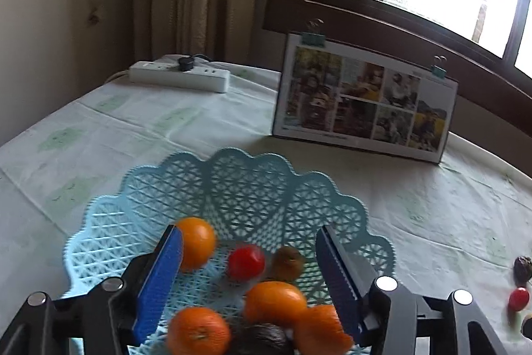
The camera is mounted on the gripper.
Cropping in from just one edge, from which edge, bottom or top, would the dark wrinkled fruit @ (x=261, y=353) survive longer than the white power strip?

top

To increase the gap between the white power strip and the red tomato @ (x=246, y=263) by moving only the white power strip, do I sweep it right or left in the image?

left

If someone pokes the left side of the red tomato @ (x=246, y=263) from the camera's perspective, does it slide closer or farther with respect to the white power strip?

farther

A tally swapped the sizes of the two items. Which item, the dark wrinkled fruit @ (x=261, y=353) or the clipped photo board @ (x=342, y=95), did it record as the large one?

the dark wrinkled fruit

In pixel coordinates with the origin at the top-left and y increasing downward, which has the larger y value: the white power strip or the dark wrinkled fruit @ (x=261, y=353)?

the dark wrinkled fruit

